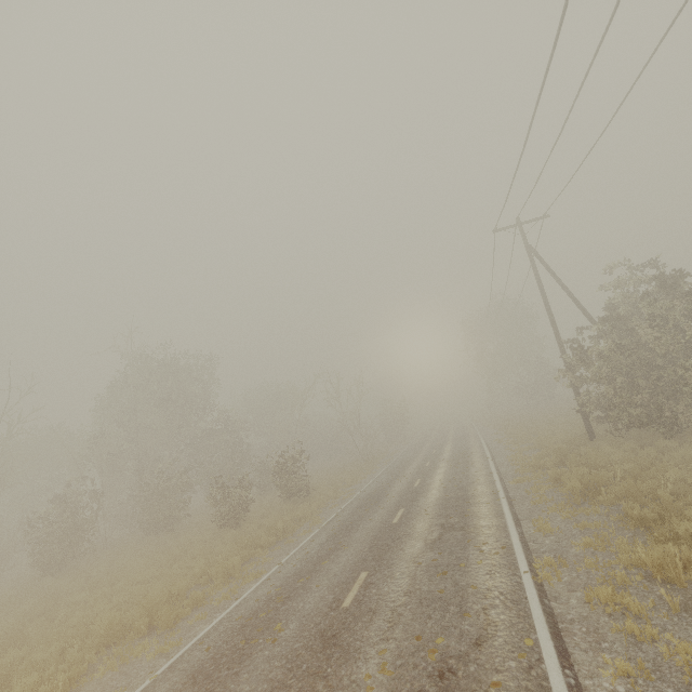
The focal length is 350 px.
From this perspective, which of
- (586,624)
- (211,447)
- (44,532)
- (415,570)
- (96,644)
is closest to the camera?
(586,624)

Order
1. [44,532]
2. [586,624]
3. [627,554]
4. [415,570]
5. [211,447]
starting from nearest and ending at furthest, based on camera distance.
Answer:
1. [586,624]
2. [627,554]
3. [415,570]
4. [44,532]
5. [211,447]

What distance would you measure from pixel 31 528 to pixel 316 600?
69.0 ft

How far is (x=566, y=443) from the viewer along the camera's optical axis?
1672 centimetres

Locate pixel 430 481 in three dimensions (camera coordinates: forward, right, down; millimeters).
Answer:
(16625, 4078, 6520)

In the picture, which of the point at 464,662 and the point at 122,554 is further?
the point at 122,554

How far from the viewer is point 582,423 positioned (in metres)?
20.9

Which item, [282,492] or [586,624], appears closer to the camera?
[586,624]

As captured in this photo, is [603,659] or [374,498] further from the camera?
[374,498]

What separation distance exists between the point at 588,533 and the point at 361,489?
13694 mm

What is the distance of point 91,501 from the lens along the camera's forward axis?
22188mm

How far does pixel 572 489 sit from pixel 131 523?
29382mm

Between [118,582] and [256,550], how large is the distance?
617 centimetres

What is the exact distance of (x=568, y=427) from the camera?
854 inches

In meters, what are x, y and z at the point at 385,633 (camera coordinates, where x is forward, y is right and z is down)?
(5.99, 0.68, 4.97)

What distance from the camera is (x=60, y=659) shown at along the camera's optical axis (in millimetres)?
8906

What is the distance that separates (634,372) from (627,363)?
1.36 ft

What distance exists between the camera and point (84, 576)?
16.8 meters

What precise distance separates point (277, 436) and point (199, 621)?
77.5 ft

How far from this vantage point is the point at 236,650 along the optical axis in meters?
6.78

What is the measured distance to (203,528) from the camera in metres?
21.2
